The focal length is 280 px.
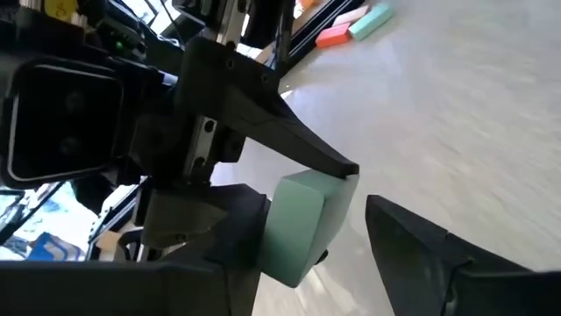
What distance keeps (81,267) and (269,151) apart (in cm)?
37.2

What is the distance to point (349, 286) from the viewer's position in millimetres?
236

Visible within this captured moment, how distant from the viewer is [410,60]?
0.344 meters

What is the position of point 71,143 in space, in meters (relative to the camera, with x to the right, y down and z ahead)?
(-0.085, -0.007, 0.113)

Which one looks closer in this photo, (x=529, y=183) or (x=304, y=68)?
(x=529, y=183)

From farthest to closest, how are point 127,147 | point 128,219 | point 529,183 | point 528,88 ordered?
point 128,219 → point 528,88 → point 529,183 → point 127,147

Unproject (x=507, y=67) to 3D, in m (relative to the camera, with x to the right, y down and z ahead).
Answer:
(0.210, -0.088, 0.262)

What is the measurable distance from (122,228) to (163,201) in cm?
50.2

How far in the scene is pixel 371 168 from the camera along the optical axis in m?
0.289

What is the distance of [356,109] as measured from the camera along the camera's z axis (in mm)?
351

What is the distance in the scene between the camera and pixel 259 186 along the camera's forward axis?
376 millimetres

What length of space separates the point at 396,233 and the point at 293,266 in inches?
1.22

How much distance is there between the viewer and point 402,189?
256 mm

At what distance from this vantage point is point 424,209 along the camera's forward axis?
23.5cm

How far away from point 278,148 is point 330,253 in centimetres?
17.8

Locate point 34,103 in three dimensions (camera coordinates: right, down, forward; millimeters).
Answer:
(-88, -20, 99)

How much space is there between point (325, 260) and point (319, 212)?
195 millimetres

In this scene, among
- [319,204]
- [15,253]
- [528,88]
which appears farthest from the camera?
[15,253]

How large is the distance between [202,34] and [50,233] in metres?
3.339

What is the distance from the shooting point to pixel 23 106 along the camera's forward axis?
97 millimetres

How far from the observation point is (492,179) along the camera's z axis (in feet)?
0.712

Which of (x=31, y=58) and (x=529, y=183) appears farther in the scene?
(x=529, y=183)

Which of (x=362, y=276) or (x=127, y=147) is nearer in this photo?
(x=127, y=147)
